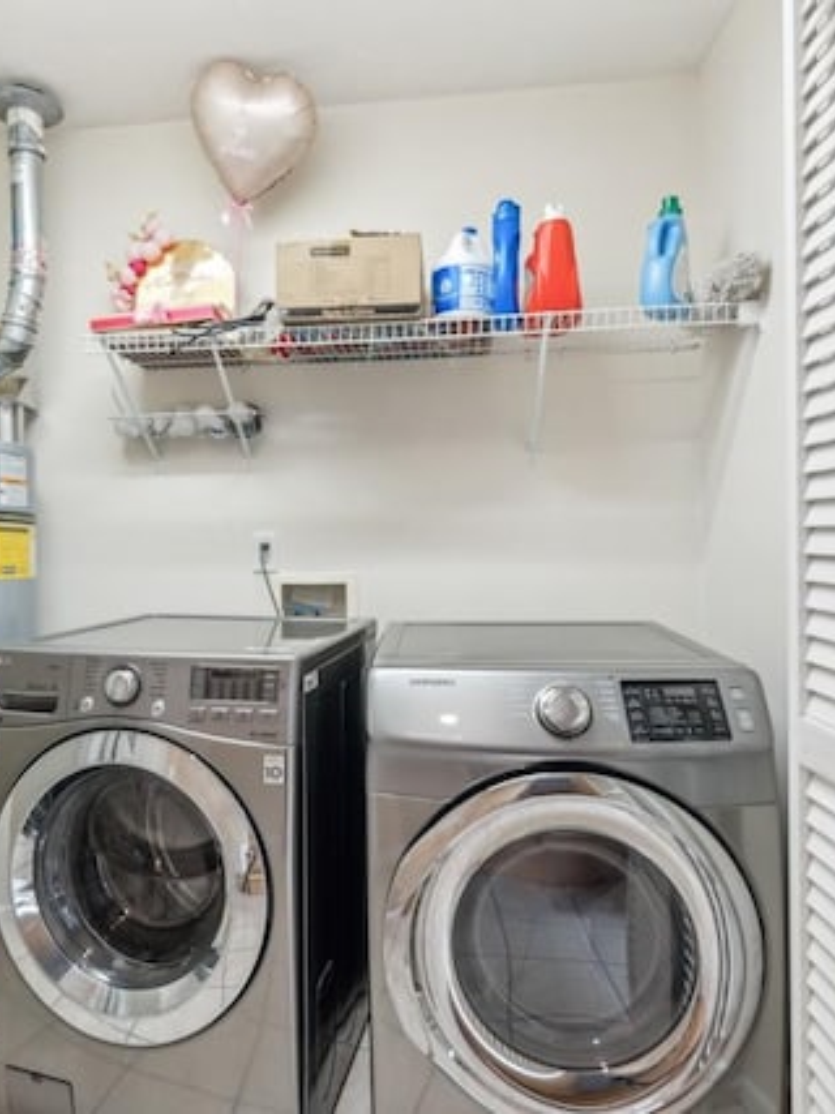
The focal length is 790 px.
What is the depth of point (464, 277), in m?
1.97
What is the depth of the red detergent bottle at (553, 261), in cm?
199.1
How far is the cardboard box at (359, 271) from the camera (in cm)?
195.3
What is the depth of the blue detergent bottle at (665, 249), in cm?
196.8
